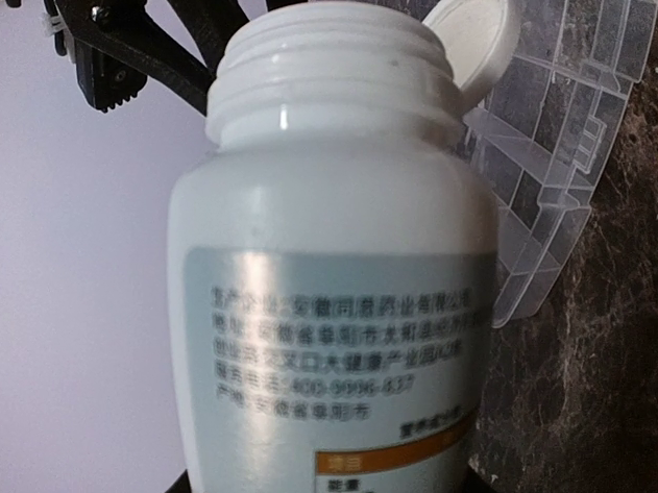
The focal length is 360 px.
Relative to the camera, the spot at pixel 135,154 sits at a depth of 0.418 m.
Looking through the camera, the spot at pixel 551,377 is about 0.089 m away.
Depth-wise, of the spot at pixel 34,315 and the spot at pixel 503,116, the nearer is the spot at pixel 503,116.
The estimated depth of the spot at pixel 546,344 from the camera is 0.092 m.
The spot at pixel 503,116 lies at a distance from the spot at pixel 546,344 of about 0.077 m.
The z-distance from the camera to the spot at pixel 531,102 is 0.093 m.
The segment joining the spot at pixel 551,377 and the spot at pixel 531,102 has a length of 0.084 m.
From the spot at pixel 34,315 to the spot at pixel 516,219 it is 0.586 m.
